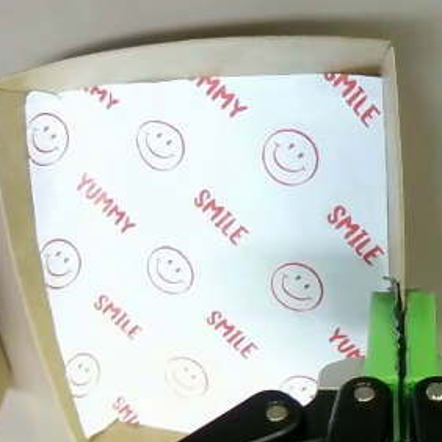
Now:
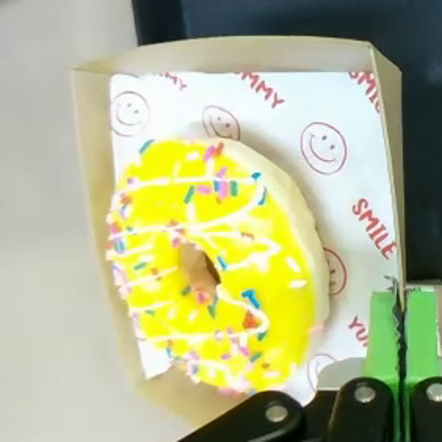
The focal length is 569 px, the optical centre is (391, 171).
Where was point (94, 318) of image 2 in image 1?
out of view
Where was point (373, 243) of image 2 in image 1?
moved
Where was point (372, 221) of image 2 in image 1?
moved
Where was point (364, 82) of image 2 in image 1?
moved
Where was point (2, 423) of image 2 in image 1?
out of view
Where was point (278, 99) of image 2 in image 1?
moved
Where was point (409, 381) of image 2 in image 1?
on the gripper
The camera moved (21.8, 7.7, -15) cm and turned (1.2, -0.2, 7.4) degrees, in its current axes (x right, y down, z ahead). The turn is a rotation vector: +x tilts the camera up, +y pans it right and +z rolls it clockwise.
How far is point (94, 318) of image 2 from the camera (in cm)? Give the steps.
In image 1: out of view, so can't triangulate
Depth by eye ≈ 36.0 cm
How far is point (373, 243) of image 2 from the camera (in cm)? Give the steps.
In image 1: it moved, so can't triangulate
Depth by eye ≈ 16.7 cm
